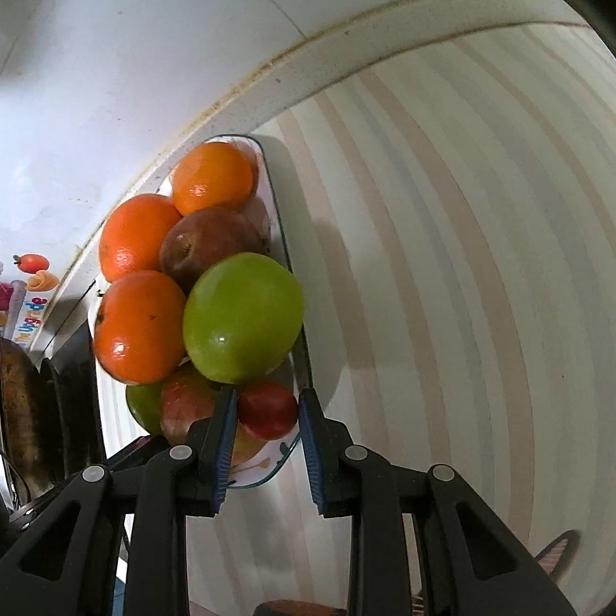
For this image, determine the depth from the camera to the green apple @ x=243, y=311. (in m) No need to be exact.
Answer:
Roughly 0.12 metres from the viewpoint.
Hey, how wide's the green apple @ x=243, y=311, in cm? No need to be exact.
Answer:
roughly 5 centimetres
